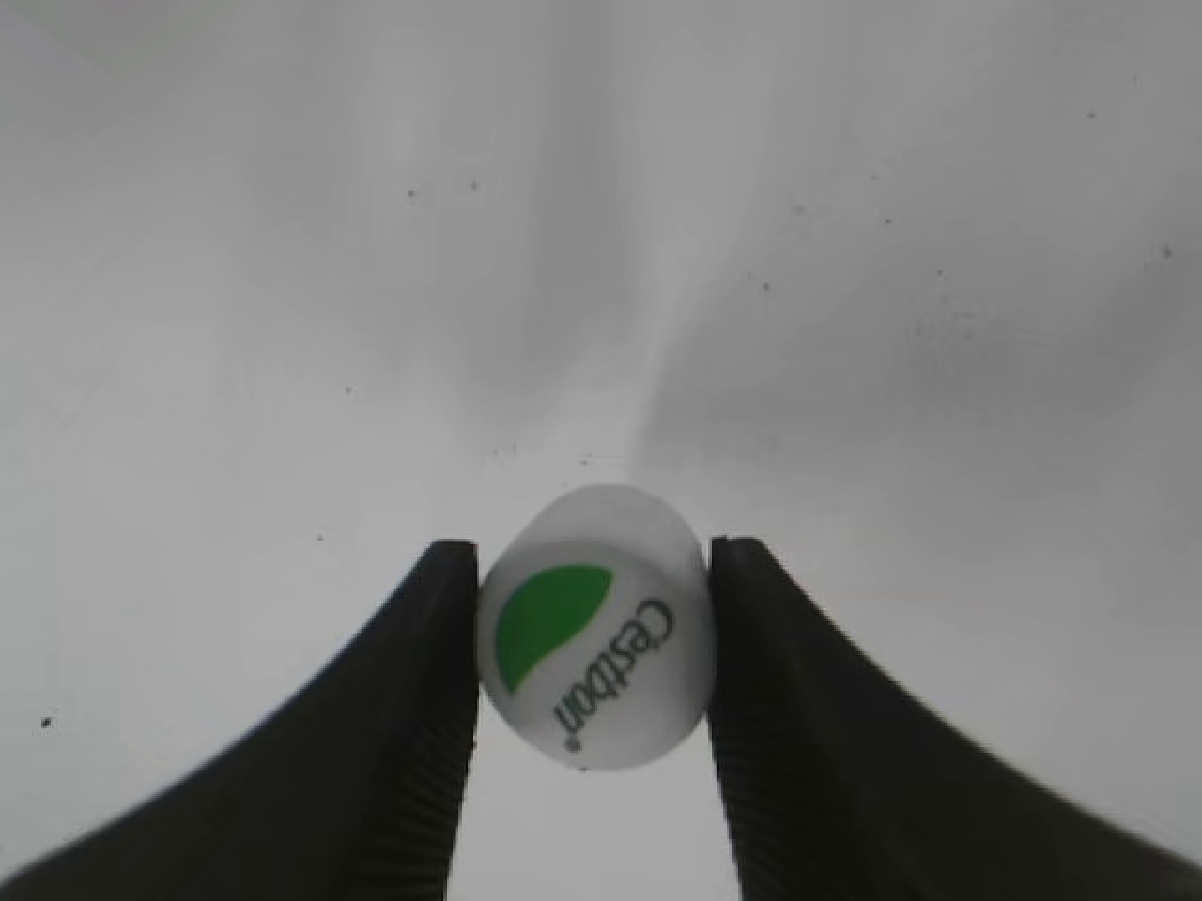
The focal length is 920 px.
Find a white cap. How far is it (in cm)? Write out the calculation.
Pixel: (596, 626)
Endpoints: (597, 487), (597, 770)
Size in pixels = 770 − 487 = 283 px
Physical size ≈ 3.6 cm
Depth = focal length × physical size / size in pixels = 920 × 3.6 / 283 = 11.7 cm
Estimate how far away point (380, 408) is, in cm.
14.5
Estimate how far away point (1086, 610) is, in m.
0.159
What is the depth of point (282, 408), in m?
0.145
